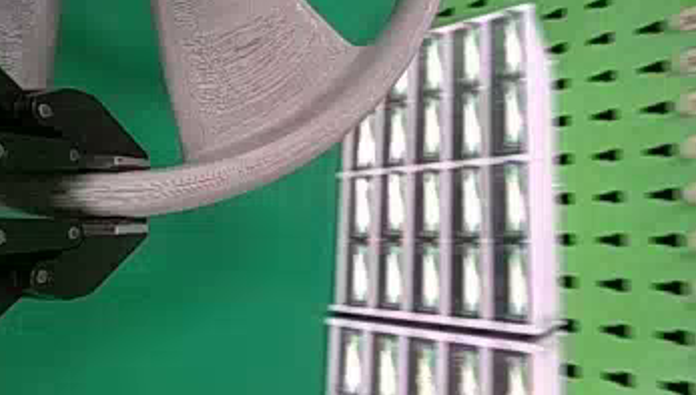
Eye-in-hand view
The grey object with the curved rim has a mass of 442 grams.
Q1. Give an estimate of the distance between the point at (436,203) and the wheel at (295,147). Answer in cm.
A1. 34 cm

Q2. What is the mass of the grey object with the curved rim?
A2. The grey object with the curved rim has a mass of 442 grams.

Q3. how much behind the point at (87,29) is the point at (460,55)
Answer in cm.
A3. 18 cm

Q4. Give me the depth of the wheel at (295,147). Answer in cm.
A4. 14 cm

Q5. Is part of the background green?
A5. Yes, part of the background is green.

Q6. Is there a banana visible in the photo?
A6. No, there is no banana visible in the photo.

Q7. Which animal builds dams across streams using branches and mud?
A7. The beaver builds dams across streams using branches and mud.

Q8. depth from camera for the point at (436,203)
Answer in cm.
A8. 47 cm

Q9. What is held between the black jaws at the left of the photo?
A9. The rim of a grey, spoked, wheel-like object is held between the black jaws.

